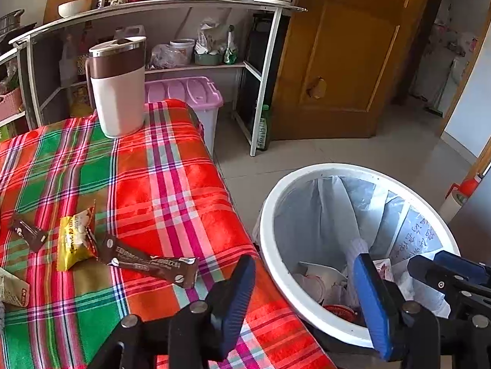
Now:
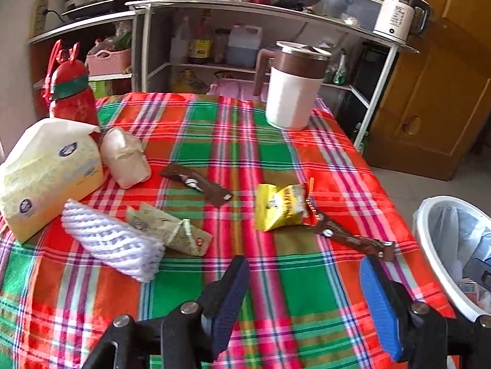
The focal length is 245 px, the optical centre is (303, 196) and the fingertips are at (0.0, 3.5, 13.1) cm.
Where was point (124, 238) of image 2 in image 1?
out of view
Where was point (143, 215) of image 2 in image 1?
out of view
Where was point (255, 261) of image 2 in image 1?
[59, 305]
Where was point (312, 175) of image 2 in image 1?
[123, 187]
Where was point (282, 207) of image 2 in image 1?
[68, 243]
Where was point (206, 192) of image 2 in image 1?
[27, 239]
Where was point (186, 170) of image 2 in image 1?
[19, 219]
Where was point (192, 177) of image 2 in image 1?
[19, 226]
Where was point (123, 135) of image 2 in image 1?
out of view
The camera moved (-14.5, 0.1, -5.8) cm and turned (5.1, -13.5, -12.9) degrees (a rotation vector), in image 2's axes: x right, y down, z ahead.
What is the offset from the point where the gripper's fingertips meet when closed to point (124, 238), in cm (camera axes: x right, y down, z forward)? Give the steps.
Match in image 1: out of view, so can't triangulate
Depth ≈ 14.3 cm
Right of the camera ≈ -13.2 cm
Down from the camera ≈ 3.1 cm
Offset = (right, down, depth) - fingertips = (-13.2, 3.1, 14.3) - (0.0, 3.5, 13.1) = (-13.2, -0.4, 1.2) cm
Between the fingers? no
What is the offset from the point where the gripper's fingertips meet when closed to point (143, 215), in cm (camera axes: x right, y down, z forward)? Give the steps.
Match in image 1: out of view, so can't triangulate
Depth ≈ 18.3 cm
Right of the camera ≈ -14.1 cm
Down from the camera ≈ 1.7 cm
Offset = (right, down, depth) - fingertips = (-14.1, 1.7, 18.3) - (0.0, 3.5, 13.1) = (-14.1, -1.8, 5.2) cm
Between the fingers? no
